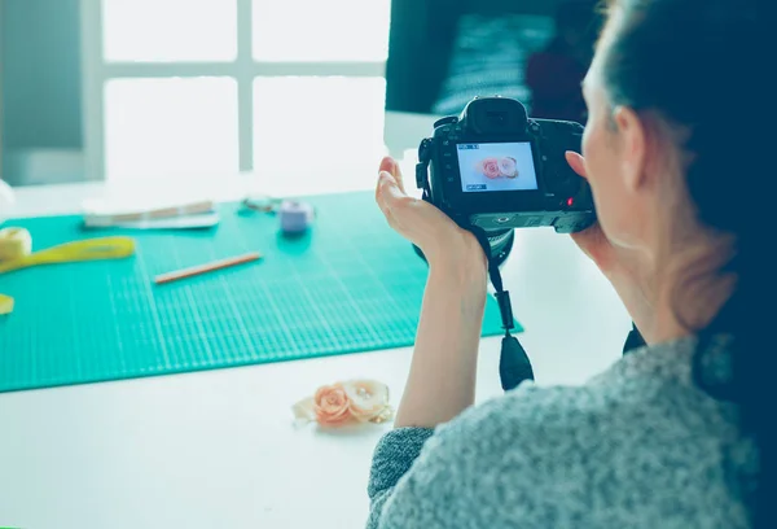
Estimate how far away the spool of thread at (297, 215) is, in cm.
151.9
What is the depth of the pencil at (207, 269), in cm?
136.5
